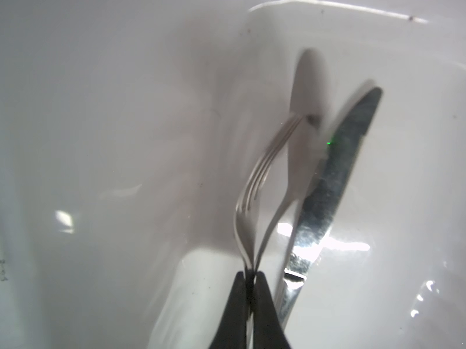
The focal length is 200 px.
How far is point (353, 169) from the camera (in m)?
0.092
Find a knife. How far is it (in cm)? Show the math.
Position in the image: (321, 202)
Endpoints: (305, 198), (336, 210)
Apparent span = sqrt((336 - 305)^2 + (210 - 198)^2) = 33 px
True span ≈ 1.7 cm
Distance from the camera = focal length * true span / apparent span = 200 * 1.7 / 33 = 10.3 cm
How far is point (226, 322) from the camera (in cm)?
6.5
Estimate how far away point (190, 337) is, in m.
0.125
